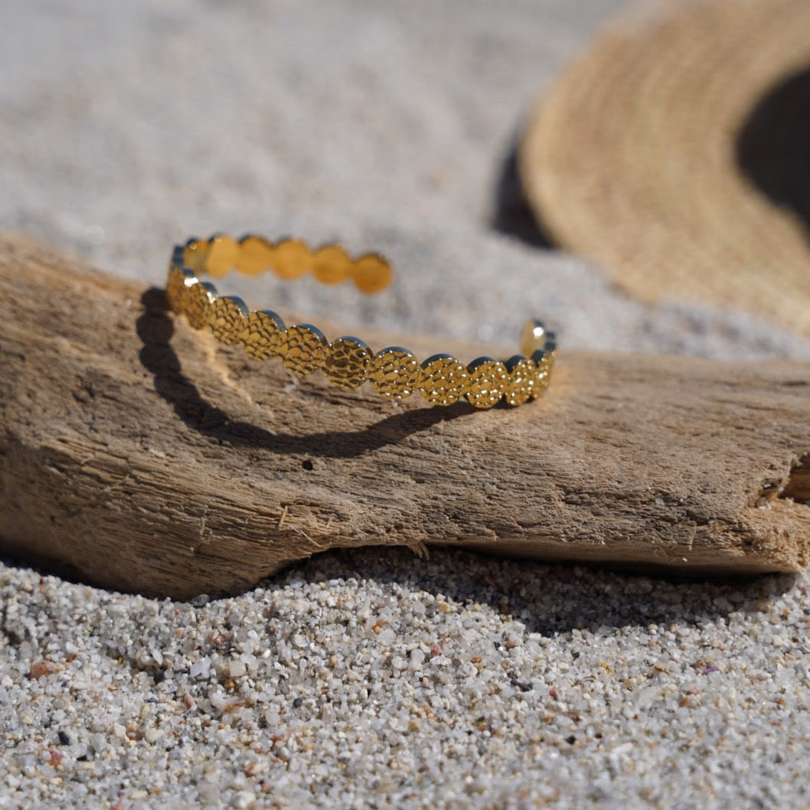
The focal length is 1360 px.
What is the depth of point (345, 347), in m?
0.203
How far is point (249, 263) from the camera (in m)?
0.257
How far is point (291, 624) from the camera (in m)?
0.188
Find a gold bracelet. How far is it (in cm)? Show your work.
Position in the image: (341, 351)
Endpoints: (169, 267), (542, 390)
Span in pixels = sqrt((542 - 169)^2 + (390 - 267)^2) = 393 px
True span ≈ 6.0 cm
Depth = focal length * true span / span in pixels = 1360 * 6.0 / 393 = 20.8 cm
